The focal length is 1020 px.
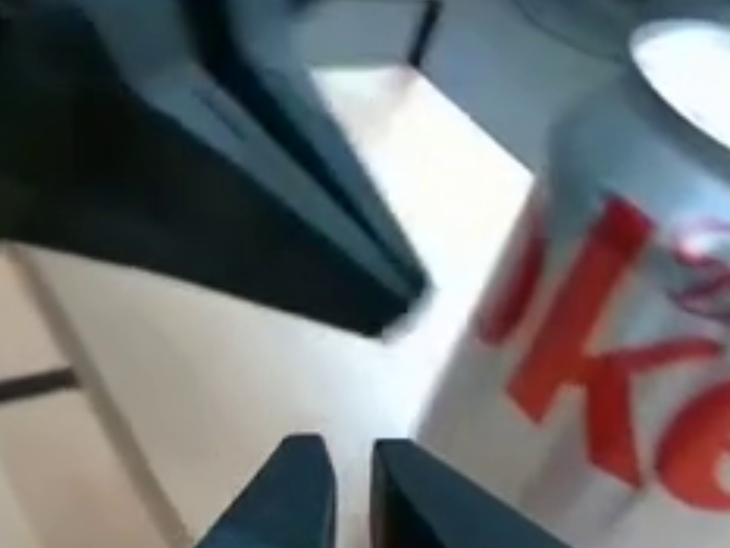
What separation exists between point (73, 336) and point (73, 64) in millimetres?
112

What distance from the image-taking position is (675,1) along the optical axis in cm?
357.5

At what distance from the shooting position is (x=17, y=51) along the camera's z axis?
154mm

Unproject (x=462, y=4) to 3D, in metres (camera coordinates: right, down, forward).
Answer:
(0.298, -0.849, 3.299)

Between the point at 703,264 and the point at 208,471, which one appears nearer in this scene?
the point at 703,264

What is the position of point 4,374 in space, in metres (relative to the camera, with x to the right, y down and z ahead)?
(-0.157, 0.044, 0.432)

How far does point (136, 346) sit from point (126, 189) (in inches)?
3.60

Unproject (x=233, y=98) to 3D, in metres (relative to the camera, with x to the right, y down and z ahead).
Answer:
(-0.024, -0.032, 0.185)

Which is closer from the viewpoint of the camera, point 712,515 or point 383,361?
point 712,515

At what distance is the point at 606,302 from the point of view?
0.160 meters

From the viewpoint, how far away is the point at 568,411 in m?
0.169

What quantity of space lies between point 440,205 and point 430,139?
0.045 m

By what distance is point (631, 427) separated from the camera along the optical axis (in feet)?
0.539

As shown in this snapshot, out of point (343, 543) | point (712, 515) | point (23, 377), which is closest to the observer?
point (712, 515)

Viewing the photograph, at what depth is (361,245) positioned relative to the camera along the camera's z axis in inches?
6.85

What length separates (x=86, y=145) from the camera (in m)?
0.172

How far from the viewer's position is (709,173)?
154mm

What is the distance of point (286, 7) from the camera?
0.196m

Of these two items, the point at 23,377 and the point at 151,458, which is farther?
the point at 23,377

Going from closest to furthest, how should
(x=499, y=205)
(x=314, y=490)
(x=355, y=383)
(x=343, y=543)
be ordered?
(x=314, y=490), (x=343, y=543), (x=355, y=383), (x=499, y=205)

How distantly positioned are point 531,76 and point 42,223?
2.900 meters

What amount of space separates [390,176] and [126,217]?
0.627 ft
